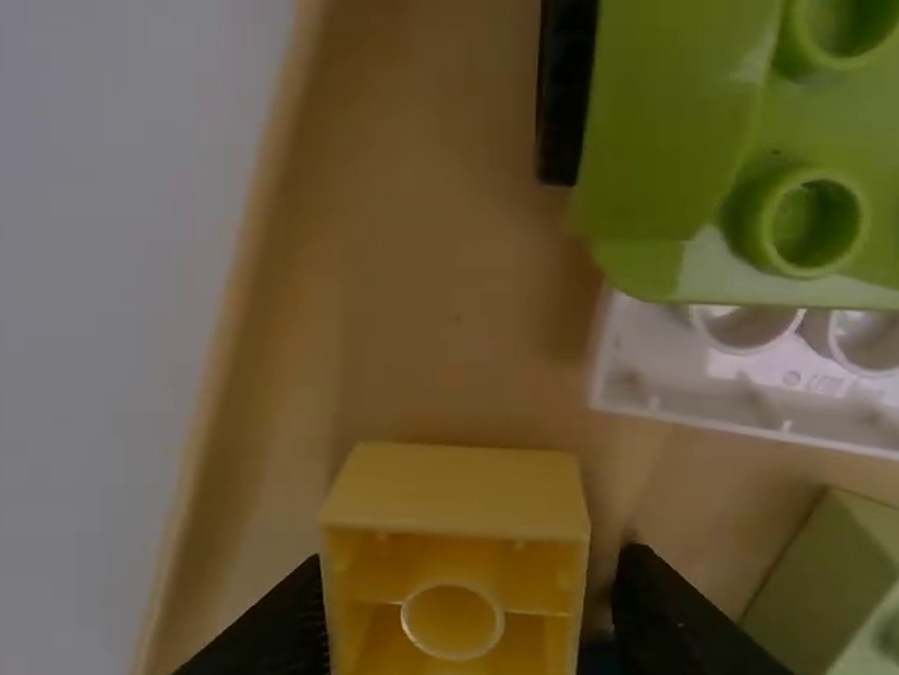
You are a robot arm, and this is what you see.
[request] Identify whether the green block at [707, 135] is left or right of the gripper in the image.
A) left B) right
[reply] B
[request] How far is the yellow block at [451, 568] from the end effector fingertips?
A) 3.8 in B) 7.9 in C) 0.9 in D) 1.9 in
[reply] C
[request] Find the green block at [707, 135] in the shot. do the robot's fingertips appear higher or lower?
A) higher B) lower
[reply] B
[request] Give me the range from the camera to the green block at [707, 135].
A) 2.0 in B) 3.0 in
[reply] A
